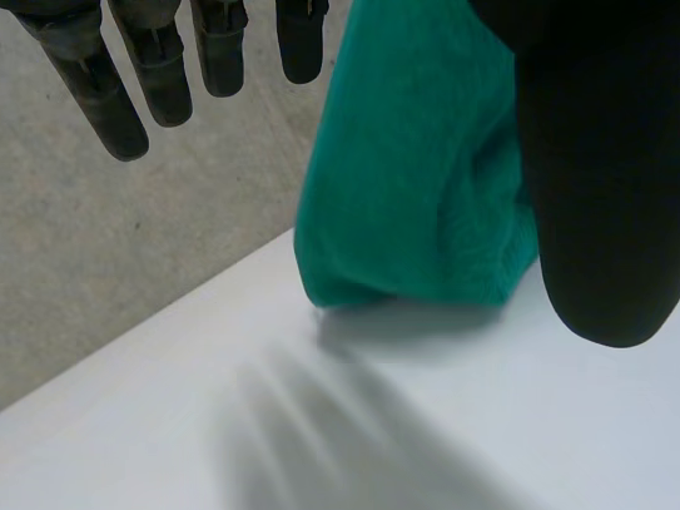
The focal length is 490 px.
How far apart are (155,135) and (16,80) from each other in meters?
0.143

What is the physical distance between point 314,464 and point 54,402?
0.354 metres

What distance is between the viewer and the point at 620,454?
202mm

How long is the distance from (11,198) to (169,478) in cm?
37.1

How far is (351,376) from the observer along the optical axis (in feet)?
1.055

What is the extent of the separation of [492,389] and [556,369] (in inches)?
1.31

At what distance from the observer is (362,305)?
1.288ft

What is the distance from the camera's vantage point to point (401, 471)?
23.7 centimetres

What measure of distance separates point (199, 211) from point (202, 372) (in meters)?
0.237

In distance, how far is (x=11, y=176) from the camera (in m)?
0.500

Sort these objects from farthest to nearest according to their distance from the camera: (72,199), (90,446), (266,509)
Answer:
1. (72,199)
2. (90,446)
3. (266,509)

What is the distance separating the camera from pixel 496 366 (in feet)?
0.899

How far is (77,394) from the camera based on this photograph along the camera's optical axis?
0.475m

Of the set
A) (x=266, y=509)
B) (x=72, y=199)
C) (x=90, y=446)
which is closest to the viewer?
(x=266, y=509)

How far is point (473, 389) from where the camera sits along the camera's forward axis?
0.871ft

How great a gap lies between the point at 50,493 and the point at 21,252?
281 millimetres

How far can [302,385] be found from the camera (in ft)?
1.104

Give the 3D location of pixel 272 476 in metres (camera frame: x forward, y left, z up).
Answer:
(0.271, 0.038, -0.125)

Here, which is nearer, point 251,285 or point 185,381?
point 185,381

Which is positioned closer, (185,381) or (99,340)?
(185,381)

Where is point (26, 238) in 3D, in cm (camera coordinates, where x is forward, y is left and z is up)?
(51.4, 33.9, 1.8)

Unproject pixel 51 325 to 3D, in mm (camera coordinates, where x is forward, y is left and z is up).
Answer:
(538, 326, -79)

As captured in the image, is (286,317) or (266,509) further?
(286,317)
